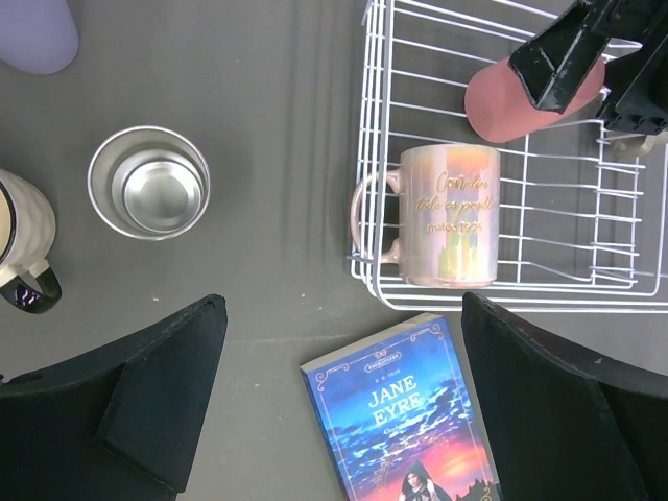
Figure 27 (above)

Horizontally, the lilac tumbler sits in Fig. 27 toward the left.
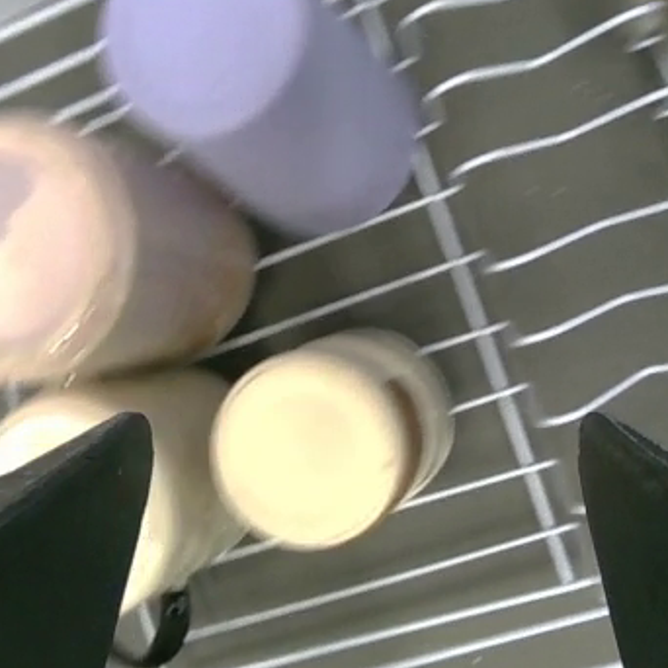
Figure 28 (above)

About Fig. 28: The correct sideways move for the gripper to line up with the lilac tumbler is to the left.
